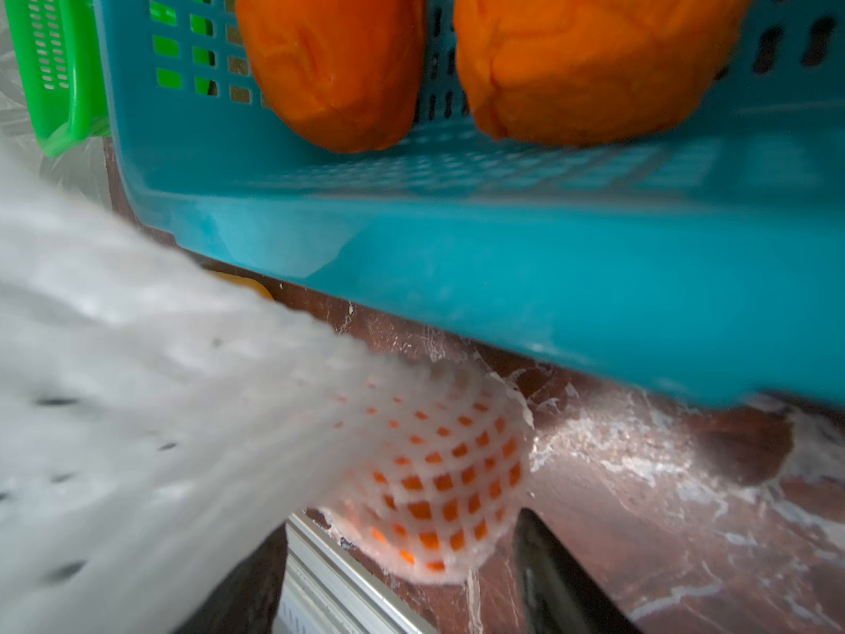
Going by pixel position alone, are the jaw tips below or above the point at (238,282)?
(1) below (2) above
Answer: 1
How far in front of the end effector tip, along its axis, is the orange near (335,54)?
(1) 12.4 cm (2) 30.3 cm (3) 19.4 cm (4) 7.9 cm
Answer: 4
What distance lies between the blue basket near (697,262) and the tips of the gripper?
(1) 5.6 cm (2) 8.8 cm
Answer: 2
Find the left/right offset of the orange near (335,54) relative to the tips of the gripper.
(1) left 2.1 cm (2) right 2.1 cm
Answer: 1
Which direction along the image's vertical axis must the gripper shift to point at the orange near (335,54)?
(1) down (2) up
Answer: 2
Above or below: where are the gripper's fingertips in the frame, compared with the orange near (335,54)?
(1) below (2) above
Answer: 1
